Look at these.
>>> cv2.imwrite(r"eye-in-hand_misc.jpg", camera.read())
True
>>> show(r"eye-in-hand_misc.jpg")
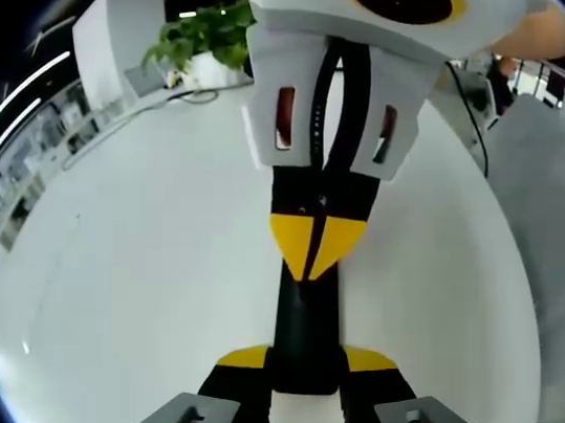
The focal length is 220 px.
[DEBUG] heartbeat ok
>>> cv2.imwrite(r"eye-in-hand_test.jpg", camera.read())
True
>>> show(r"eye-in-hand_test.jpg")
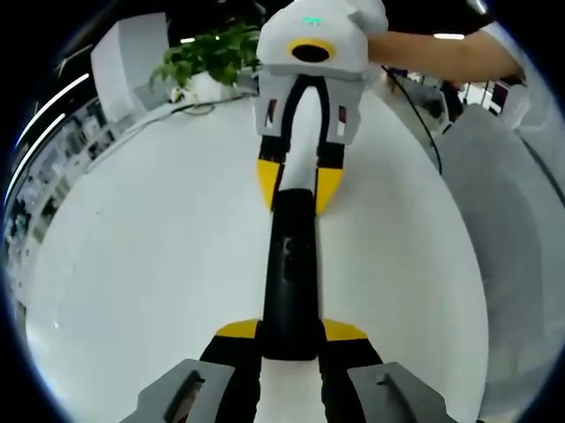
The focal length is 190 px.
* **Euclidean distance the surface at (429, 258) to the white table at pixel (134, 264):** 0.321 m
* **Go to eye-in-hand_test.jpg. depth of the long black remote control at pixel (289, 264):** 0.135 m
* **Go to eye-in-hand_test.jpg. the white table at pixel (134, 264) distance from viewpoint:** 0.154 m
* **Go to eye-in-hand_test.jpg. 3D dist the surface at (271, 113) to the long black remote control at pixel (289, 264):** 0.126 m
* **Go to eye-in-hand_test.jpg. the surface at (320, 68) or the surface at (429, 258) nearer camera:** The surface at (320, 68)
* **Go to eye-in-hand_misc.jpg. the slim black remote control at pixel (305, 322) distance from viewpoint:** 0.119 m
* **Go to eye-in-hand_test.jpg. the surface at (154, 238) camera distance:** 0.174 m
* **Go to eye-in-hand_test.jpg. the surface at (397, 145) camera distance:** 0.285 m
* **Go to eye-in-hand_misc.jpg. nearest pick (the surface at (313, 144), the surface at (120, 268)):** The surface at (313, 144)
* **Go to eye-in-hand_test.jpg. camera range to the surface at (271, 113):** 0.138 m
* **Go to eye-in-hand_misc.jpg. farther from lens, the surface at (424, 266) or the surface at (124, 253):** The surface at (124, 253)
